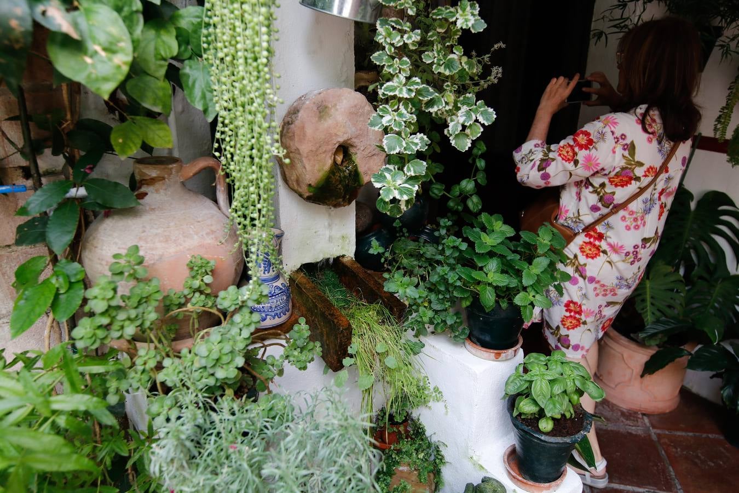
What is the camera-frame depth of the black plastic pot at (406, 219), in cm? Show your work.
Edges: (380, 222), (428, 203)
Actual span across the line of sight ≈ 20.1 cm
Apparent span = sqrt((428 - 380)^2 + (222 - 203)^2) = 52 px
Focal length ≈ 470 px
Depth = focal length * actual span / apparent span = 470 * 20.1 / 52 = 181.7 cm
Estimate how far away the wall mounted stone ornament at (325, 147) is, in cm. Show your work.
Edges: (333, 88), (333, 207)
Actual span across the line of sight ≈ 33.3 cm
Apparent span = 207 - 88 = 119 px
Depth = focal length * actual span / apparent span = 470 * 33.3 / 119 = 131.5 cm
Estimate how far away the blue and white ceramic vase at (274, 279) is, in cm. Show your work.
Edges: (272, 229), (280, 324)
Actual span across the line of sight ≈ 28.5 cm
Apparent span = sqrt((280 - 272)^2 + (324 - 229)^2) = 95 px
Depth = focal length * actual span / apparent span = 470 * 28.5 / 95 = 141.0 cm
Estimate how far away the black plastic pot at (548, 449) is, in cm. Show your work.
Edges: (510, 395), (553, 481)
Actual span across the line of sight ≈ 27.6 cm
Apparent span = sqrt((553 - 510)^2 + (481 - 395)^2) = 96 px
Depth = focal length * actual span / apparent span = 470 * 27.6 / 96 = 135.1 cm
